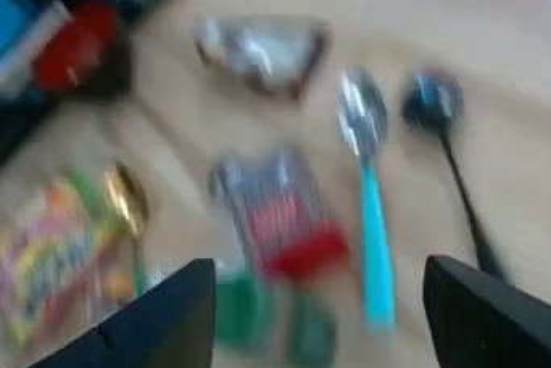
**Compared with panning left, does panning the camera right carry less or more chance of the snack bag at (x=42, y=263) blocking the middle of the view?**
less

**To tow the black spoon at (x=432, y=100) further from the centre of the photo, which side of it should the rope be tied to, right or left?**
right

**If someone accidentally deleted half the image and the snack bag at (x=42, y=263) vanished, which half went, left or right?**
left

